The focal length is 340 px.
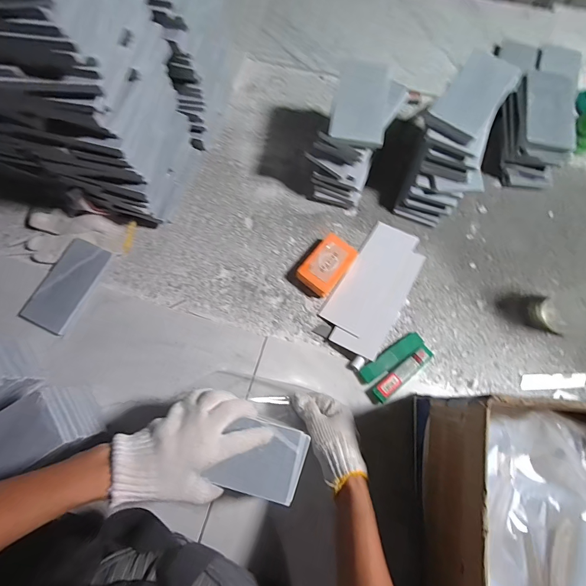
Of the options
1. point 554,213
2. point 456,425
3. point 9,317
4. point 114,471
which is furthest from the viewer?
point 554,213

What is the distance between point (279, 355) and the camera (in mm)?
532

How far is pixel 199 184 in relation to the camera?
2.074ft

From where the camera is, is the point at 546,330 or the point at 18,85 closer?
the point at 18,85

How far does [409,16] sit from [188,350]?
85.2 centimetres

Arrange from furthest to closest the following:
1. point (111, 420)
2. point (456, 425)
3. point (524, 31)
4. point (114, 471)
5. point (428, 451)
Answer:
1. point (524, 31)
2. point (111, 420)
3. point (428, 451)
4. point (456, 425)
5. point (114, 471)

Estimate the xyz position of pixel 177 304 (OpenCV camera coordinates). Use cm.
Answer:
(-19.1, 1.9, 56.1)

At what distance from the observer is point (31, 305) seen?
54.9cm

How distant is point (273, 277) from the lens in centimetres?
57.8

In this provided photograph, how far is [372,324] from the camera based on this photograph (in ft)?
1.735

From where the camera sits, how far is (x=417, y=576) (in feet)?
1.338

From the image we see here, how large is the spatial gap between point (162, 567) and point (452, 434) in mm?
325

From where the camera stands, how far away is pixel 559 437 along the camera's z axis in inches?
15.72

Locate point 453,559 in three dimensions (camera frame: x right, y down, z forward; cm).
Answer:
(15.4, 25.5, 32.5)

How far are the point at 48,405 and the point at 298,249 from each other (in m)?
0.414

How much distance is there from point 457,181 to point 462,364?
0.959ft

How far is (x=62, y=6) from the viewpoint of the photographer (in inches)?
10.65

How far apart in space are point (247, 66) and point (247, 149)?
200 mm

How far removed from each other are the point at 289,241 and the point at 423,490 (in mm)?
418

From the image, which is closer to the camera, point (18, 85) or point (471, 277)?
point (18, 85)

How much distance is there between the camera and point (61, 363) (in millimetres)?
514

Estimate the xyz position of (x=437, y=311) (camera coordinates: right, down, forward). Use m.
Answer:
(0.241, 0.030, 0.565)

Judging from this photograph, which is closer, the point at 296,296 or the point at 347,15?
the point at 296,296
